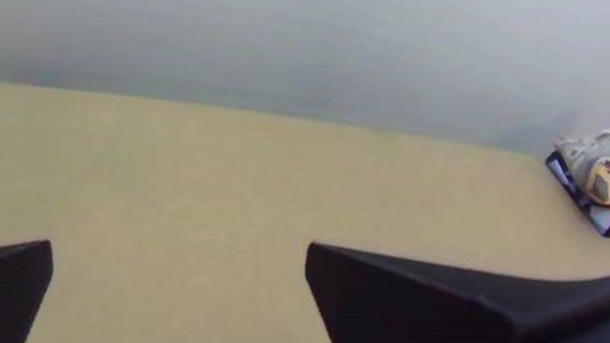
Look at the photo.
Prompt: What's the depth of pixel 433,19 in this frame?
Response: 0.664 meters

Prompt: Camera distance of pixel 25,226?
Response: 0.296 meters

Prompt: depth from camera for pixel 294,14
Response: 0.606 meters

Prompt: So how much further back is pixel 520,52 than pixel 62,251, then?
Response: 0.451 meters

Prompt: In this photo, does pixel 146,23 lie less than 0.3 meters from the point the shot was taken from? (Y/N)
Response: N

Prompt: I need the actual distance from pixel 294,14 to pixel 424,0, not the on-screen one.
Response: 0.216 meters

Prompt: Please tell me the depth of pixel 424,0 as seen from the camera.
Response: 0.639 meters

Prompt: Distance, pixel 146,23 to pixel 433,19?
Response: 0.453 meters

